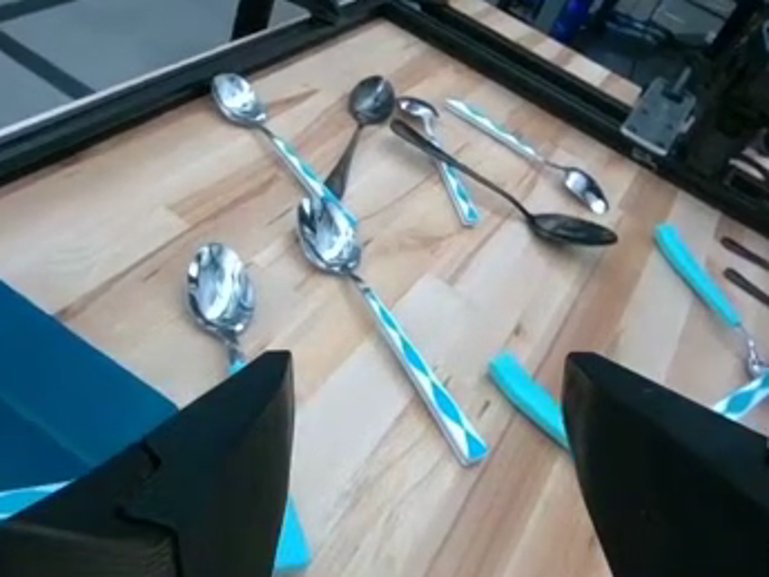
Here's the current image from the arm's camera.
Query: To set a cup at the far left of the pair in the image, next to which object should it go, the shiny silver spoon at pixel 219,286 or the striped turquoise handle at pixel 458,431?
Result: the shiny silver spoon
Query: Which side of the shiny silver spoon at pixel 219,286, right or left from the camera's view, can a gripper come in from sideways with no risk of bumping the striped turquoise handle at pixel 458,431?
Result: left
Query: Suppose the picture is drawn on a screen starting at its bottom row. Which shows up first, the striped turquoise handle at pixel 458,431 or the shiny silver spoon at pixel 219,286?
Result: the striped turquoise handle
